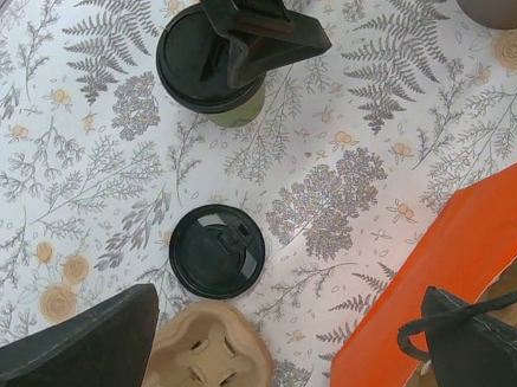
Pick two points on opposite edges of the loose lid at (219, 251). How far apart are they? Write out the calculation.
Real span: about 9.3 cm
Opposite edges: (168, 251), (264, 251)
Span in pixels = 264 - 168 = 96 px
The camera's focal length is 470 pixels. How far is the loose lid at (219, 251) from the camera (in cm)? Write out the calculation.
Depth = focal length * real span / span in pixels = 470 * 9.3 / 96 = 45.5 cm
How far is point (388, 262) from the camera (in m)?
0.46
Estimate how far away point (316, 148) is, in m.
0.47
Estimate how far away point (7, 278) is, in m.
0.49
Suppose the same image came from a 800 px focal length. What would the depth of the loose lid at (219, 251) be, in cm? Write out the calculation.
Depth = focal length * real span / span in pixels = 800 * 9.3 / 96 = 77.5 cm
